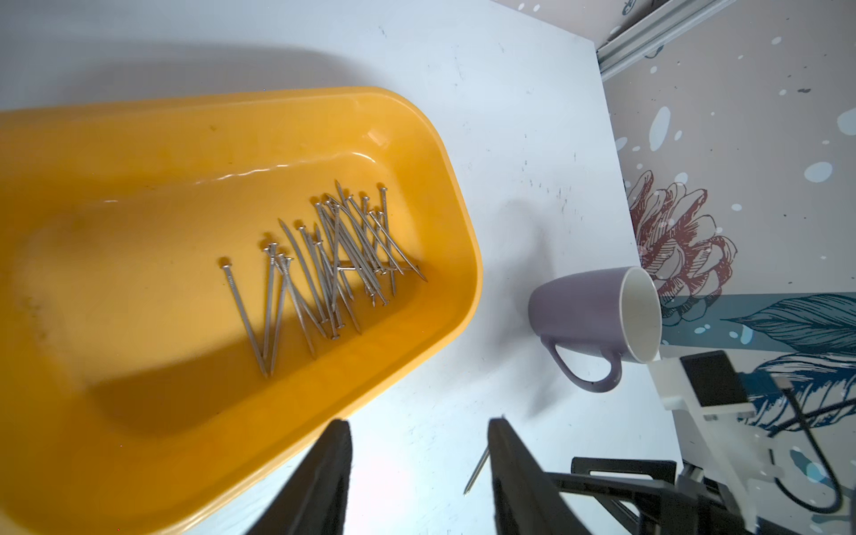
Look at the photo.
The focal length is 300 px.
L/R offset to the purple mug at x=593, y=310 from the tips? 0.158 m to the right
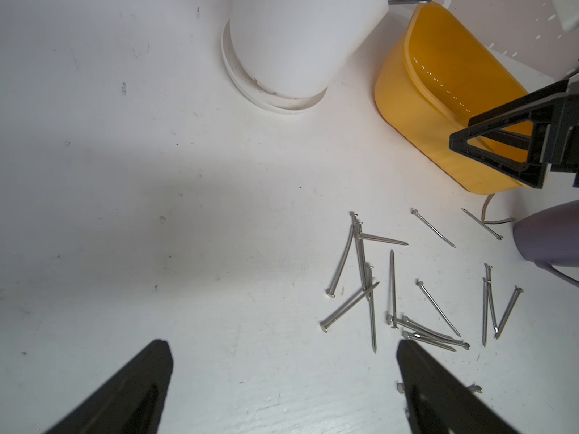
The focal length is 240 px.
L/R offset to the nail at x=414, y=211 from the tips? 0.154 m to the right
